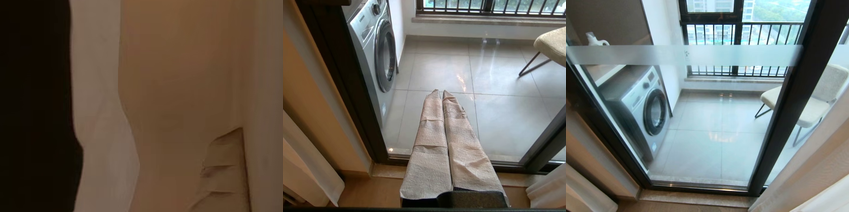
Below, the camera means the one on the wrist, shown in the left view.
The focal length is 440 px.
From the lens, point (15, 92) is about 35.0 cm away.
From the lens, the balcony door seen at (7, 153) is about 36.8 cm away.
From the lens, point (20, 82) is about 34.7 cm away.
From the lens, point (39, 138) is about 36.3 cm away.
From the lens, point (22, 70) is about 34.3 cm away.
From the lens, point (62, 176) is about 37.2 cm away.
